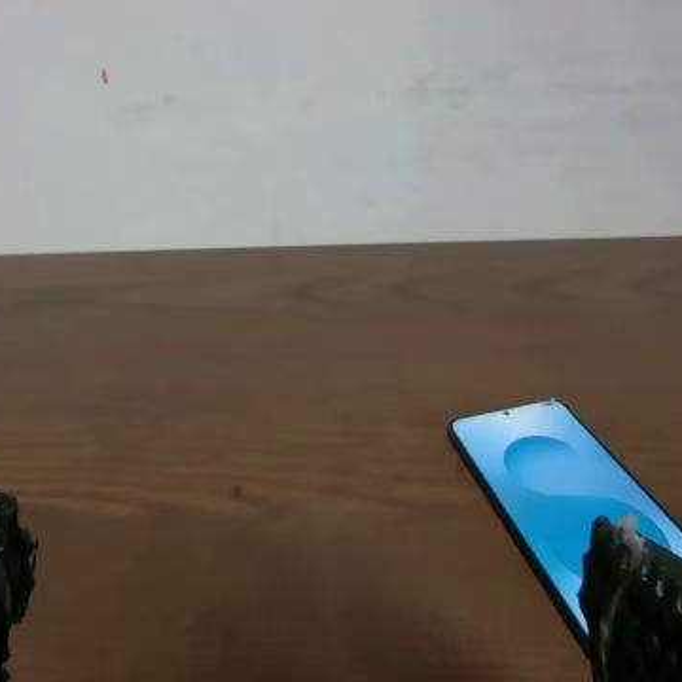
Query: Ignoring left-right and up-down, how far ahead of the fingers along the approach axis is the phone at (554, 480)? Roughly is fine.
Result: 0.19 m
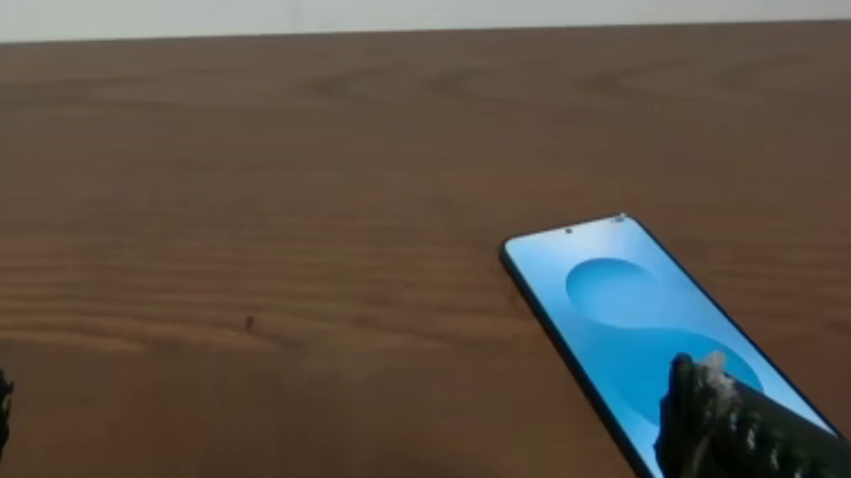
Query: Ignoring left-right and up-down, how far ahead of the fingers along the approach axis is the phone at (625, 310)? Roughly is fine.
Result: 0.19 m
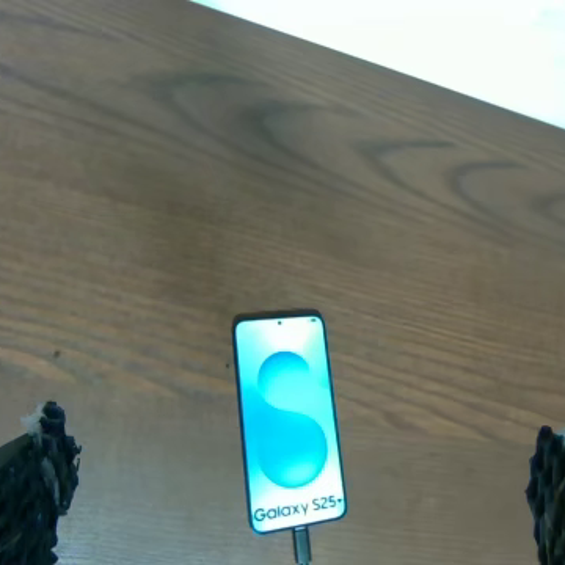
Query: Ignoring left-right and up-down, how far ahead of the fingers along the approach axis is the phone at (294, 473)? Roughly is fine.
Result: 0.21 m
